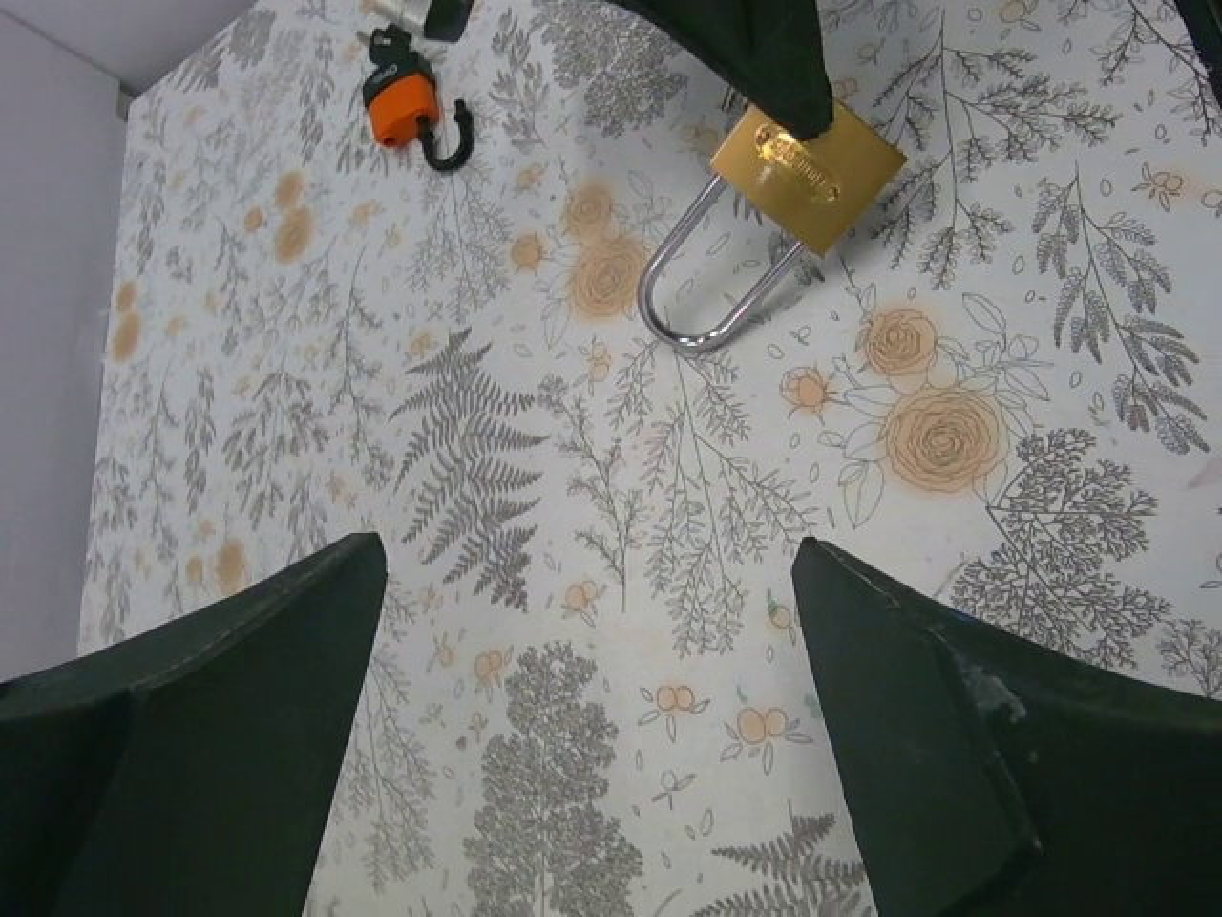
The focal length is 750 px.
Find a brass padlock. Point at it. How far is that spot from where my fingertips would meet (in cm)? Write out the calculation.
Where the fingertips would meet: at (589, 556), depth: about 14.9 cm
Brass padlock: at (816, 182), depth: about 27.4 cm
Forward = object depth - fingertip depth = 27.4 - 14.9 = 12.5 cm
Right of the fingertips: about 8.2 cm
Down from the fingertips: about -12.2 cm
Straight-line distance = sqrt(forward^2 + right^2 + down^2) = sqrt(12.5^2 + 8.2^2 + (-12.2)^2) = 19.3 cm
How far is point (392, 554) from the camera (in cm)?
39.9
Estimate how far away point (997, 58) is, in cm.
28.9
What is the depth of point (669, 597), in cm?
31.3
